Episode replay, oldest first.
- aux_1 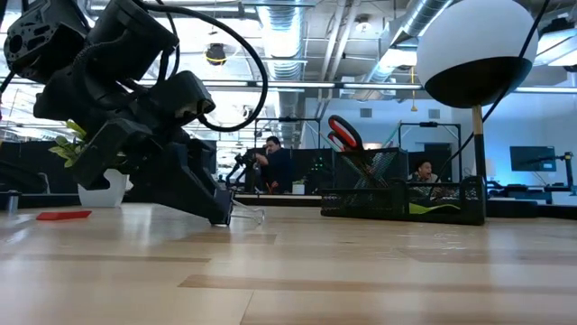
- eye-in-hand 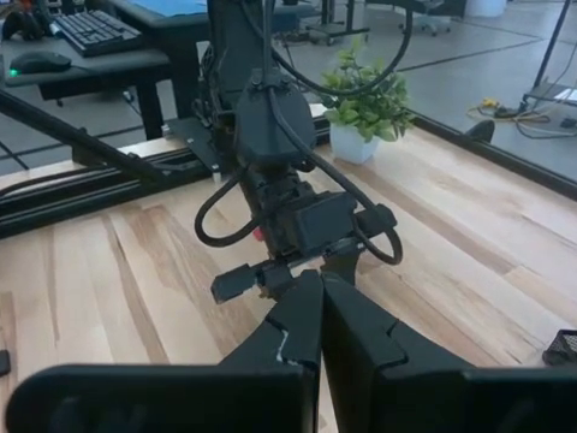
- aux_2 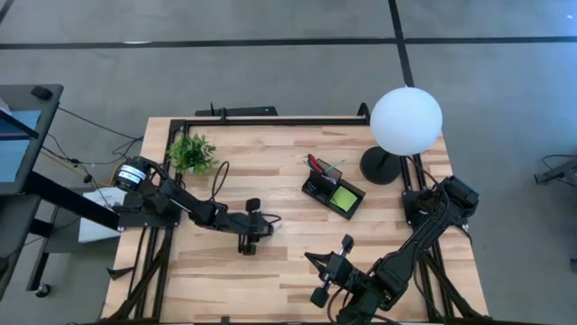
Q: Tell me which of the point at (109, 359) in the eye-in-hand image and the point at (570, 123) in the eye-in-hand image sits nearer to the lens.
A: point at (109, 359) in the eye-in-hand image
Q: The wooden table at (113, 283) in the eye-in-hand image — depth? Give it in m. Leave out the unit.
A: 0.43
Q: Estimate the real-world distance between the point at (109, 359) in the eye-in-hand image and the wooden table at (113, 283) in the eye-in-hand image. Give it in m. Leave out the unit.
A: 0.10
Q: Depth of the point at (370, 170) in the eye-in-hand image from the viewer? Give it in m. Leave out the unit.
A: 0.64
